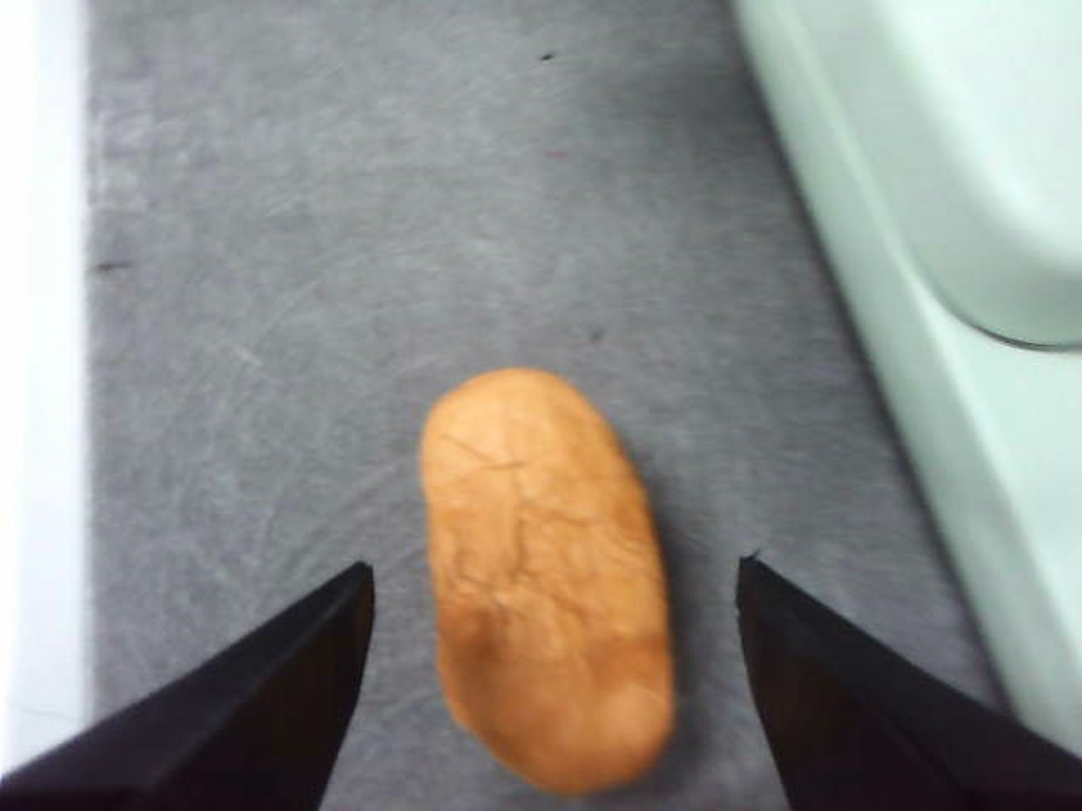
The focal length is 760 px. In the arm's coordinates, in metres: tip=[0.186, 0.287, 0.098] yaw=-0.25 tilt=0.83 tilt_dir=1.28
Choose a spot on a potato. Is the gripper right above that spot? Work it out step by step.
Potato: at (545, 576)
Spot straight below the gripper: (552, 614)
Gap right in the picture: about -0.002 m
Gap up in the picture: about 0.007 m
Picture right, in the arm's axes = (cos(yaw), sin(yaw)) = (cos(-0.25), sin(-0.25)) = (0.969, -0.247)
Picture up, in the arm's axes = (-sin(yaw), cos(yaw)) = (0.247, 0.969)
Move = gap right * picture right + gap up * picture up = -0.002 * (0.969, -0.247) + 0.007 * (0.247, 0.969) = (0.000, 0.007) m
Goal = tip + move = (0.186, 0.287) + (0.000, 0.007) = (0.186, 0.294) m
Length of the move = sqrt(0.000^2 + 0.007^2) = 0.007 m
Lined up (within 0.02 m)? 0.007 < 0.02, so yes
